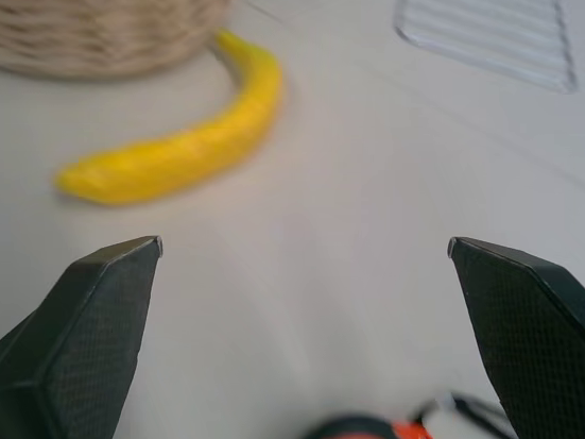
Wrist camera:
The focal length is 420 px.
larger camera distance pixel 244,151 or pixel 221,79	Pixel 221,79
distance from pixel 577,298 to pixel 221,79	9.6 inches
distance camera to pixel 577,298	2.7 inches
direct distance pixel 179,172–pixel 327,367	4.5 inches
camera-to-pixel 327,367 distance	7.3 inches
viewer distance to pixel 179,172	8.0 inches
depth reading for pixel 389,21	13.4 inches
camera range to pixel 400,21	13.6 inches
